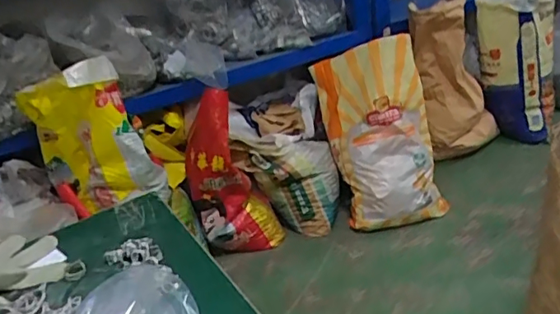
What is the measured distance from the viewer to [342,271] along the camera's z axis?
175.3cm

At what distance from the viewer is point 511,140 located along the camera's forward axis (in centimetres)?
228.7

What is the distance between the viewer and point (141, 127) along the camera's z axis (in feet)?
5.760

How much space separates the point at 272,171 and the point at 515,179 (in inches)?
37.01

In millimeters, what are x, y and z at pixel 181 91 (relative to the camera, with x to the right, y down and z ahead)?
(-347, -231, 1880)

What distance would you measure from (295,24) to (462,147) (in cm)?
87.8

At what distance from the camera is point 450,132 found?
2.118m

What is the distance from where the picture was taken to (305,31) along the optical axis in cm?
204.4

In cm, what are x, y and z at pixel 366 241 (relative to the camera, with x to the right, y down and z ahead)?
(30.6, 29.7, 187.8)

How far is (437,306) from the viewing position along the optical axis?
59.81 inches

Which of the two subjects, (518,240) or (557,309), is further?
(518,240)

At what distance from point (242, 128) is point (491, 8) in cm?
111.9

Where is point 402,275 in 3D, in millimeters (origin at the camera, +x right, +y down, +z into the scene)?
(381, 371, 1661)

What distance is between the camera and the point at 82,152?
1.540 m

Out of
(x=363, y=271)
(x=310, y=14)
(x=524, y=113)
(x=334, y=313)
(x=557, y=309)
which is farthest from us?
(x=524, y=113)

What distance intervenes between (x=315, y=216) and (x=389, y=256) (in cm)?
31.3

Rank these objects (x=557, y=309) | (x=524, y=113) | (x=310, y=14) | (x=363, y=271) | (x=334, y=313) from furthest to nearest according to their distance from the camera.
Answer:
(x=524, y=113), (x=310, y=14), (x=363, y=271), (x=334, y=313), (x=557, y=309)

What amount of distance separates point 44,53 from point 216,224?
0.767 m

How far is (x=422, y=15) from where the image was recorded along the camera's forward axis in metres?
1.991

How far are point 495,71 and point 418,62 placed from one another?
45.7 cm

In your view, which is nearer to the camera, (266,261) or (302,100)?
(266,261)

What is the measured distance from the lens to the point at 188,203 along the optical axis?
5.839 feet

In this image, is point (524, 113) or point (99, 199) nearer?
point (99, 199)
